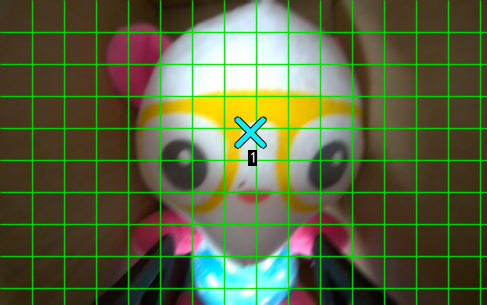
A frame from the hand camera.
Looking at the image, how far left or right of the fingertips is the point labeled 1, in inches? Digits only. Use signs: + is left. -0.2
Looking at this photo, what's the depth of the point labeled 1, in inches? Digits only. 2.5
